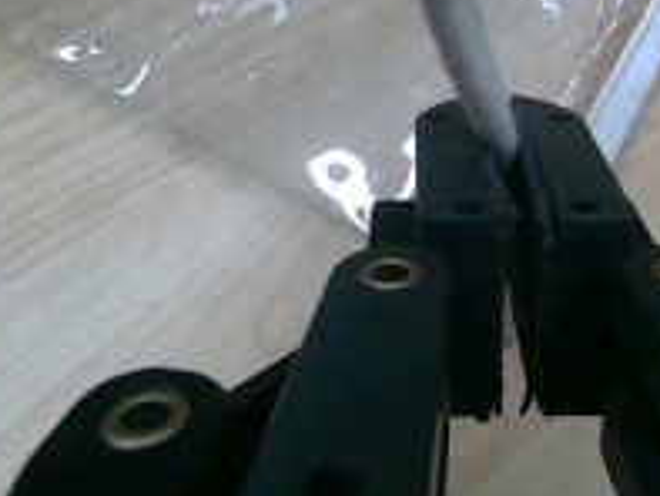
<question>what depth is the spot at pixel x=390, y=88 at
Roughly is fine.</question>
<answer>Maybe 171 millimeters.</answer>
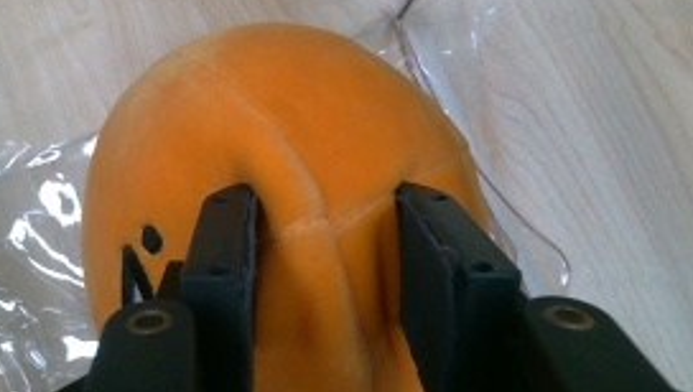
<question>what depth is the spot at pixel x=54, y=118 at
Roughly is fine.</question>
<answer>Maybe 220 millimeters.</answer>
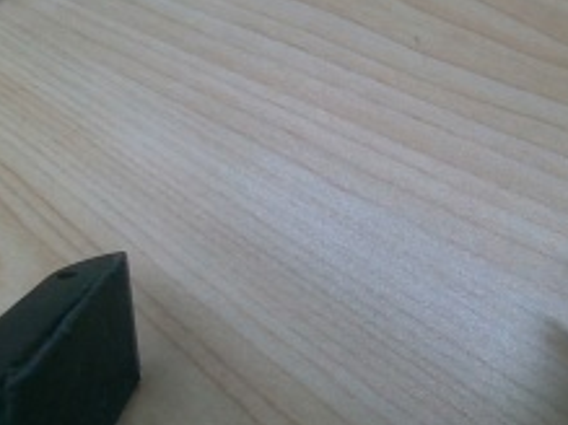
<question>what depth is the spot at pixel x=475, y=405 at
Roughly is fine.</question>
<answer>Maybe 94 millimeters.</answer>
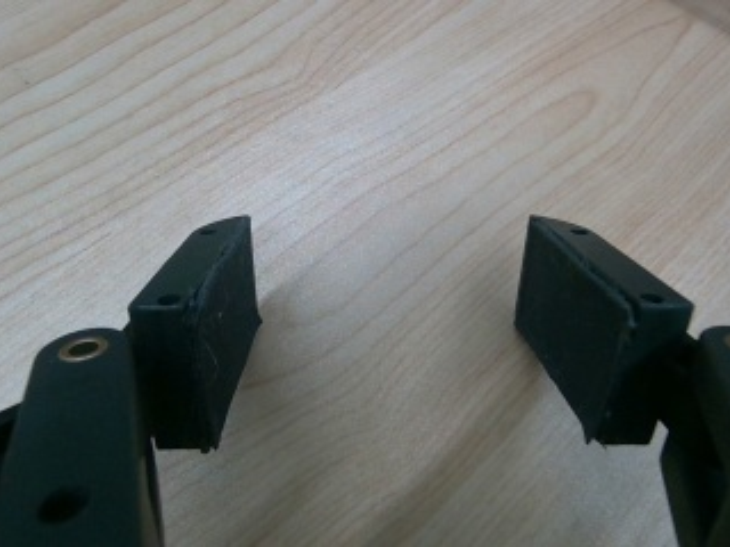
<question>what depth is the spot at pixel x=55, y=119 at
Roughly is fine.</question>
<answer>Maybe 128 millimeters.</answer>
